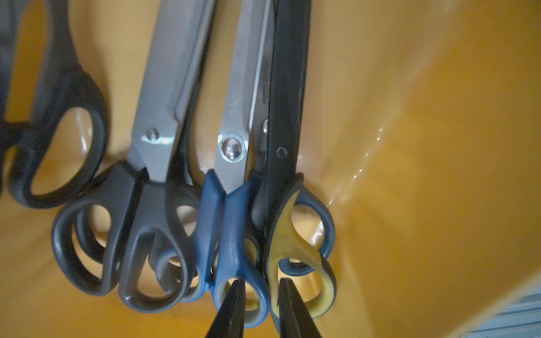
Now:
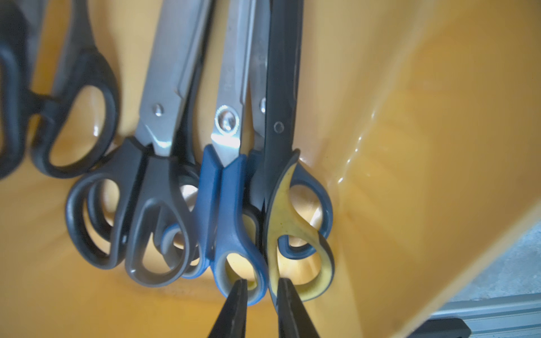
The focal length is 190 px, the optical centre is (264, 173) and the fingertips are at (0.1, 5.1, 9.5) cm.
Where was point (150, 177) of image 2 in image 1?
[144, 205]
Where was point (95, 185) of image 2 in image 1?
[84, 210]
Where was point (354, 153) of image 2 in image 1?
[358, 173]
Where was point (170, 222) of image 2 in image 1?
[165, 248]
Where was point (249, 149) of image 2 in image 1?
[250, 170]
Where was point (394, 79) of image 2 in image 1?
[402, 100]
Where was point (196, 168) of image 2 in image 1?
[195, 190]
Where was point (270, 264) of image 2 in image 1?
[272, 286]
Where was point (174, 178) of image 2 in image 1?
[171, 203]
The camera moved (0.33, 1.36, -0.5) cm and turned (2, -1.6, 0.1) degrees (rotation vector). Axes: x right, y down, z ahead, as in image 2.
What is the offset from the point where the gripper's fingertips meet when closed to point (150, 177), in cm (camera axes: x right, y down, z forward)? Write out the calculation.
Same point in image 1: (144, 205)
Lens distortion: small
Without the rotation = (144, 205) rotated by (-2, 1.6, -0.1) degrees = (151, 211)
Disparity in y = 211 − 177 = 34 px
Pixels from centre = 211 − 173 = 38 px
Depth = (focal length × move down − pixels from centre × move ahead) ÷ disparity = (190 × 1.36 − 38 × (-0.5)) ÷ 34 = (258.4 − (-19)) ÷ 34 = 277.4 ÷ 34 = 8.2 cm
Right of the camera = (x − centre x) × depth ÷ focal length = (150 − 264) × 8.2 ÷ 190 = -4.9 cm
Down from the camera = (y − centre y) × depth ÷ focal length = (177 − 173) × 8.2 ÷ 190 = 0.2 cm
Offset = (right, down, depth) − fingertips = (-4.9, 0.2, 8.2) − (0.1, 5.1, 9.5) = (-5.0, -4.9, -1.3) cm
Is that point where the fingertips would close? no
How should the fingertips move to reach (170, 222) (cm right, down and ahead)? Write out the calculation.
Same point in image 1: (165, 248)
Lens distortion: small
Without the rotation = (165, 248) rotated by (-2, 1.6, -0.1) degrees = (170, 255)
Disparity in y = 255 − 222 = 33 px
Pixels from centre = 255 − 173 = 82 px
Depth = (focal length × move down − pixels from centre × move ahead) ÷ disparity = (190 × 1.36 − 82 × (-0.5)) ÷ 33 = (258.4 − (-41)) ÷ 33 = 299.4 ÷ 33 = 9.1 cm
Right of the camera = (x − centre x) × depth ÷ focal length = (170 − 264) × 9.1 ÷ 190 = -4.5 cm
Down from the camera = (y − centre y) × depth ÷ focal length = (222 − 173) × 9.1 ÷ 190 = 2.3 cm
Offset = (right, down, depth) − fingertips = (-4.5, 2.3, 9.1) − (0.1, 5.1, 9.5) = (-4.6, -2.8, -0.4) cm
Is that point where the fingertips would close? no
